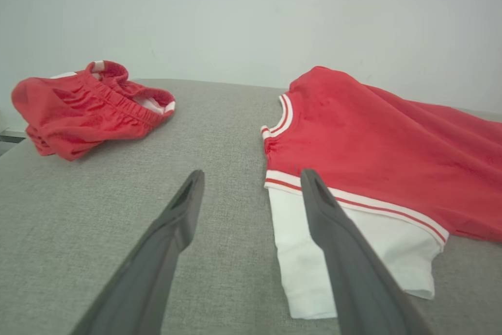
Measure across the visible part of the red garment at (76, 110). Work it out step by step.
Real size ≈ 14.4 cm
Opposite edges: (28, 126), (147, 87)
Size in pixels = √((147 − 28)² + (126 − 87)²) = 125 px
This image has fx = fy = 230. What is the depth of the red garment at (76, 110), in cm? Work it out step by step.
Distance = focal length × real size ÷ size in pixels = 230 × 14.4 ÷ 125 = 26.5 cm
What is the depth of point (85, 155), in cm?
26.2
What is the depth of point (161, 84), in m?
0.47
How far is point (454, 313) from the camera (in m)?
0.16
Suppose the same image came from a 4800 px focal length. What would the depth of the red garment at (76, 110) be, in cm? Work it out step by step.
Distance = focal length × real size ÷ size in pixels = 4800 × 14.4 ÷ 125 = 553.0 cm
